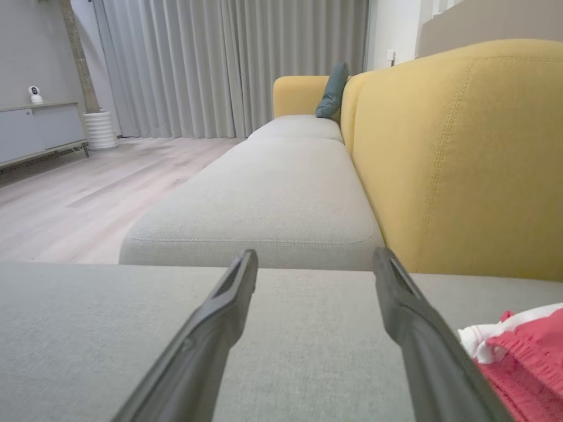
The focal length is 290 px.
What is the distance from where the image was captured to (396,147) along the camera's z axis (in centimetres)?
59.1

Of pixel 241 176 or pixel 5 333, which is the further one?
pixel 241 176

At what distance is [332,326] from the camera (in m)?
0.284

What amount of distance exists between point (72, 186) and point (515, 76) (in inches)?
96.05

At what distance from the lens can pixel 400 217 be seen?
534 mm

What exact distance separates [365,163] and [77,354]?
0.905 meters

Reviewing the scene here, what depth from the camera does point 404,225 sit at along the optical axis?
1.704 feet

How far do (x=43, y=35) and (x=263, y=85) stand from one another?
2069 millimetres

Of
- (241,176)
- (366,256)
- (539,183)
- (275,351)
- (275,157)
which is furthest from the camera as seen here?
(275,157)

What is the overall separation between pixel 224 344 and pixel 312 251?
482 mm

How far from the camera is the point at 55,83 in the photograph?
2.925 m

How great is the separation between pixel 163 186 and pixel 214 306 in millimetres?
2105

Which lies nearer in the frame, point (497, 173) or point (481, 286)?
point (481, 286)

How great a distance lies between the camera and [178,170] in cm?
241.3

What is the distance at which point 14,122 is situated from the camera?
2246mm

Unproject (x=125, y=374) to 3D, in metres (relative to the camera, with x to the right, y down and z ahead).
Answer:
(-0.133, 0.140, 0.247)

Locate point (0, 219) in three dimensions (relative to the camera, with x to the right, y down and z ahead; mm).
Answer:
(-1477, 46, 1610)

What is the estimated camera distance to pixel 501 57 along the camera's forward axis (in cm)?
37.6

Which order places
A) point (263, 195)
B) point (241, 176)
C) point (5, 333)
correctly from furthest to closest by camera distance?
point (241, 176) → point (263, 195) → point (5, 333)

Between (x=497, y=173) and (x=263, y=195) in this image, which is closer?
(x=497, y=173)

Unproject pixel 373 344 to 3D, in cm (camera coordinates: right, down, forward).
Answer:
(8.8, 12.7, 25.9)

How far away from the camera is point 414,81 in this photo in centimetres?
54.9

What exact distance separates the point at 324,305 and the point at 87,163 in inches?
120.09
